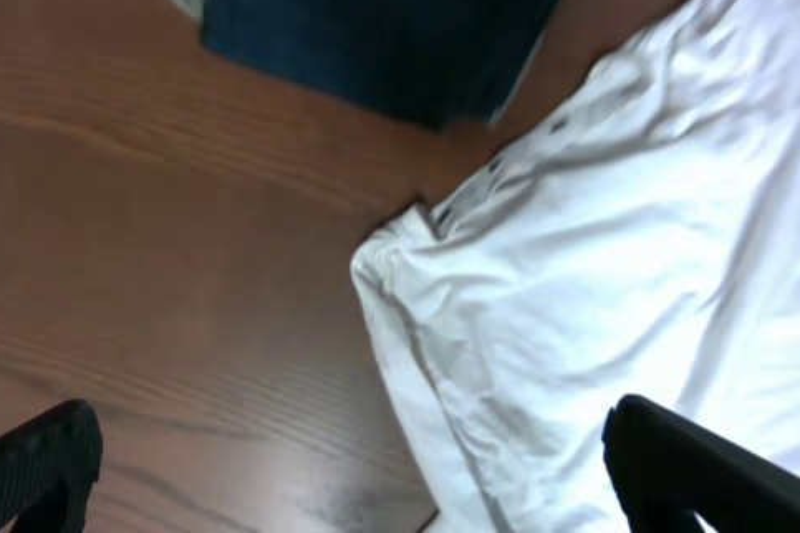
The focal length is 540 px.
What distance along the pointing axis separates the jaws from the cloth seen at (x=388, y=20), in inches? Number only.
12.4

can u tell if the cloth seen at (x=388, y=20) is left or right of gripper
right

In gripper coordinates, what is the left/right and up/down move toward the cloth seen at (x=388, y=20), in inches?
right by 0.9, up by 1.7

